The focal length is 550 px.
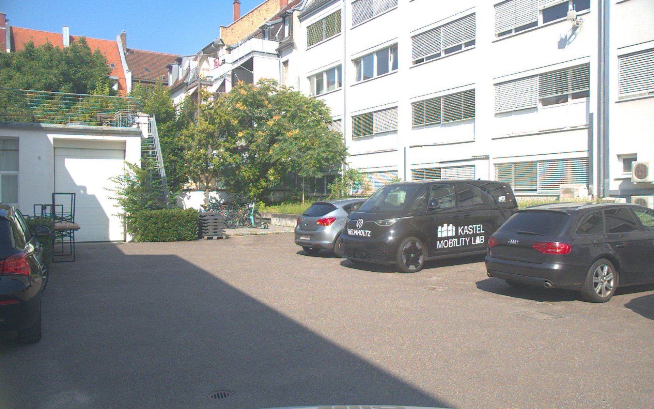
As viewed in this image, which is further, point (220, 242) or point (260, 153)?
point (260, 153)

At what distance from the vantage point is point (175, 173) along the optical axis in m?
31.9

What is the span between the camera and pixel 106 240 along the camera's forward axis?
21.0 meters

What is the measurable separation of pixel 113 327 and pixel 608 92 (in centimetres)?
1714

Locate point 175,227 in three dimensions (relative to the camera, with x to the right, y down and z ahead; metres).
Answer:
(-5.52, 0.87, 19.35)

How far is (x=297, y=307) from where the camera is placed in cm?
779

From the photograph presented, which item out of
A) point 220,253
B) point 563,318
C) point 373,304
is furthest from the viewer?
point 220,253

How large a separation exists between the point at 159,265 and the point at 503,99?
15323mm

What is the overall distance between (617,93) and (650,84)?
3.40 ft

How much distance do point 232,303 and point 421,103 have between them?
20.5 metres

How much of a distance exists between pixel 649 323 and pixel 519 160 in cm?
1528

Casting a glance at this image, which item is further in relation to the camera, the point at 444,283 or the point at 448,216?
the point at 448,216

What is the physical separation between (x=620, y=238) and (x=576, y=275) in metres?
1.06

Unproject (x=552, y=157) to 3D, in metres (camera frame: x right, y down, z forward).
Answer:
(8.02, -1.53, 20.07)

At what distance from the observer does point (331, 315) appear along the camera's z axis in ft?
24.3

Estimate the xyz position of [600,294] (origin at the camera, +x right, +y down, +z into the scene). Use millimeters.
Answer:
(3932, 1301, 8062)

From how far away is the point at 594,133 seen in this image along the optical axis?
60.9 feet

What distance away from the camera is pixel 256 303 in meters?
8.16

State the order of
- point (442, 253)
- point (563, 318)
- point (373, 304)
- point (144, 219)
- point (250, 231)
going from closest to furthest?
point (563, 318), point (373, 304), point (442, 253), point (144, 219), point (250, 231)

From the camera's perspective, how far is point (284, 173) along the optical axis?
96.7 ft

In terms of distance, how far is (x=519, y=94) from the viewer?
2133cm

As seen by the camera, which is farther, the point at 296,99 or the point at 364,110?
the point at 296,99

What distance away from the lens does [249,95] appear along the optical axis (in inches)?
1142
